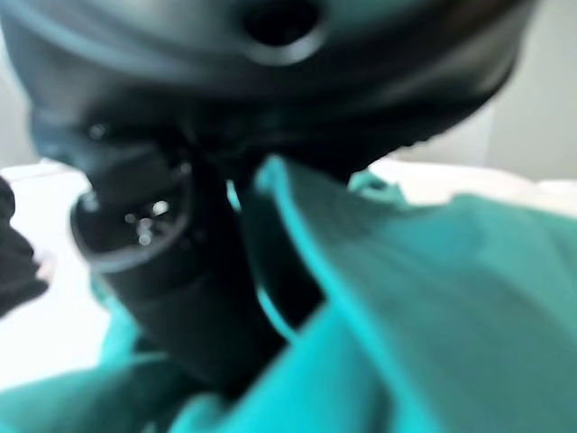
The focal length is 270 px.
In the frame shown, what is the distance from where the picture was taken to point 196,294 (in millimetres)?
57

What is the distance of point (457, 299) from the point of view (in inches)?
2.49

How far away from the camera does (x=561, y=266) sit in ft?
0.291

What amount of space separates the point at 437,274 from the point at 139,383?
77 millimetres

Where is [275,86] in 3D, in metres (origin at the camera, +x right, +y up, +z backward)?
(-0.002, 0.024, -0.047)

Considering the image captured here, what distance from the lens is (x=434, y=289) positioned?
65 mm

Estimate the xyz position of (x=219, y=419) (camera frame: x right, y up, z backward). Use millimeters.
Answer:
(-16, -46, -64)

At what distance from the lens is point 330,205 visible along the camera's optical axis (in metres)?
0.069

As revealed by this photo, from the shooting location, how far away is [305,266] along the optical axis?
6.8 cm

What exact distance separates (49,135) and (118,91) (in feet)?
0.059

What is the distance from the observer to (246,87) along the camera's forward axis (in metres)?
0.046

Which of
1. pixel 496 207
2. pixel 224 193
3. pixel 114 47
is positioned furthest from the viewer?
pixel 496 207

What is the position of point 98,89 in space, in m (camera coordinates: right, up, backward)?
(-0.032, 0.023, -0.046)

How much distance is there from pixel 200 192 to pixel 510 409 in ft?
0.225

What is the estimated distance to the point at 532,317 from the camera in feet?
0.209

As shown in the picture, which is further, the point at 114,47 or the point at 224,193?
the point at 224,193

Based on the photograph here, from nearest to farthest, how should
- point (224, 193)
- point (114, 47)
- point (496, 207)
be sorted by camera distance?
1. point (114, 47)
2. point (224, 193)
3. point (496, 207)

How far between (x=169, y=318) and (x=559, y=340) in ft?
0.283

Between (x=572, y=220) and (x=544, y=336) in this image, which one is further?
(x=572, y=220)

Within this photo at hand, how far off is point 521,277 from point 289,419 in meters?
0.072

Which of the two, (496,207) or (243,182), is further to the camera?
(496,207)

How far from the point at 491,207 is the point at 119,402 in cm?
12.8

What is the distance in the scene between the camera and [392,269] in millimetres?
66
